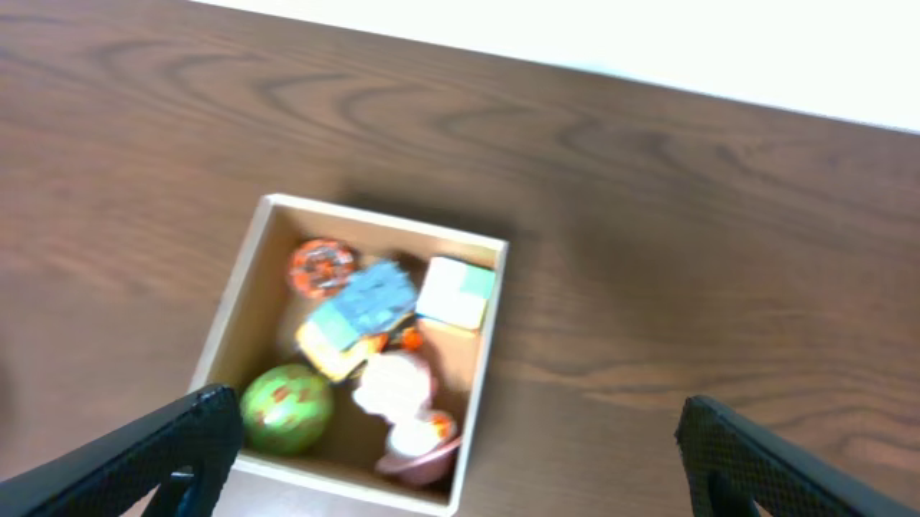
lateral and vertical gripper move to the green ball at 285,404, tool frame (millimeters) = 128 left / 173 down
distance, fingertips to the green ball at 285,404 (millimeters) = 291
